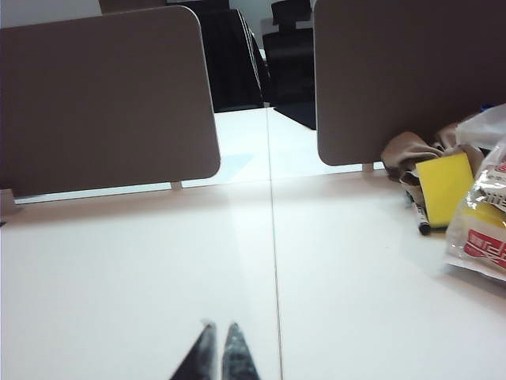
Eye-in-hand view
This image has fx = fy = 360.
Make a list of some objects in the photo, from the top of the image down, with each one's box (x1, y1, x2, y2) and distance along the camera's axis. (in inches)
1. dark brown desk divider: [315, 0, 506, 165], 25.2 in
2. black office chair: [263, 0, 315, 129], 113.5 in
3. dark brown desk divider: [0, 7, 220, 196], 26.4 in
4. brown cloth: [381, 123, 484, 206], 25.3 in
5. clear plastic snack bag: [447, 137, 506, 281], 16.2 in
6. yellow sponge: [417, 153, 474, 228], 20.7 in
7. black marker pen: [412, 202, 431, 236], 20.5 in

